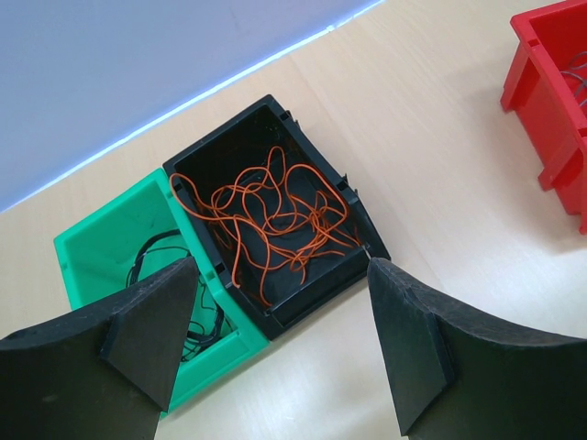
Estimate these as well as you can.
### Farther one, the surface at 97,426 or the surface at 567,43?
the surface at 567,43

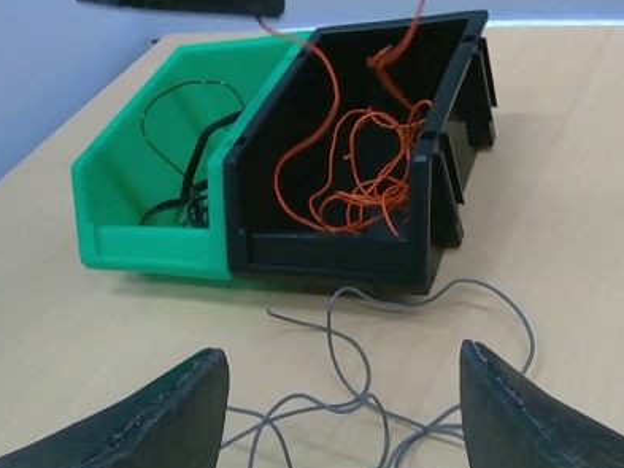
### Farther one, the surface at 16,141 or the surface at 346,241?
the surface at 16,141

